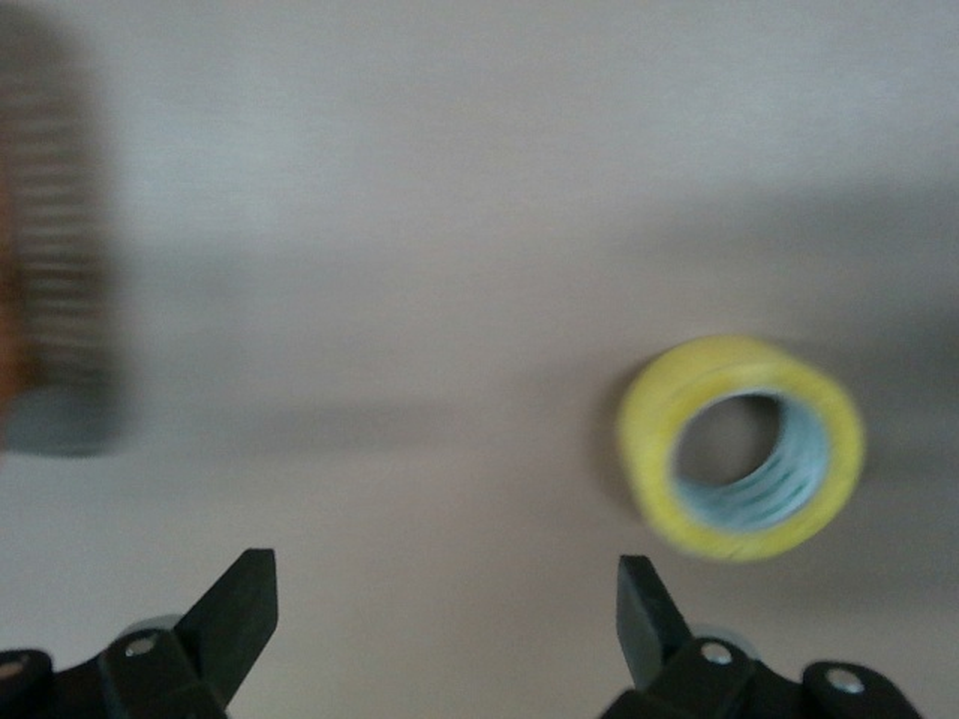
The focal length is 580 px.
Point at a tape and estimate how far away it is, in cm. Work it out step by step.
Position in the image: (754, 517)
Edge pixels: (630, 482), (855, 407)
Size in pixels = sqrt((855 - 630)^2 + (482 - 407)^2) = 237 px
Actual size ≈ 12.1 cm
Depth = focal length * actual size / size in pixels = 580 * 12.1 / 237 = 29.6 cm
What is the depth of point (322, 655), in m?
0.39
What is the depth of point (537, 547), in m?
0.36
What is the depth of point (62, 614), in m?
0.40
